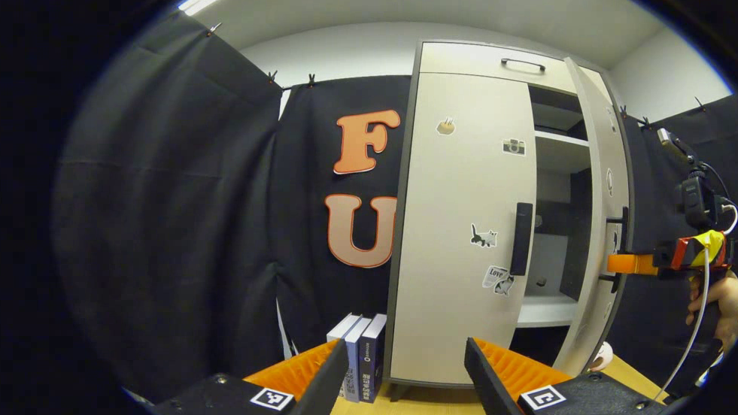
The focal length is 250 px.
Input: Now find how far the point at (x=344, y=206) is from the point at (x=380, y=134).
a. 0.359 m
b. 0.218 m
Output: a. 0.359 m
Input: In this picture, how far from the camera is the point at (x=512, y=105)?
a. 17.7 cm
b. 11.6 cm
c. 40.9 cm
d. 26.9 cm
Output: c. 40.9 cm
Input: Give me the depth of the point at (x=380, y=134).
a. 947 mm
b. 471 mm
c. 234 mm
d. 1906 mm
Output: a. 947 mm
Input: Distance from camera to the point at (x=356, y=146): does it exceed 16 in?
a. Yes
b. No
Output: a. Yes
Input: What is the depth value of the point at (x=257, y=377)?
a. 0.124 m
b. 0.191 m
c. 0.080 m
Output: c. 0.080 m
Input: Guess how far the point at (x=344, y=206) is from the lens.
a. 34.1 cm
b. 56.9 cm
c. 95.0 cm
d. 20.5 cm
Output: c. 95.0 cm
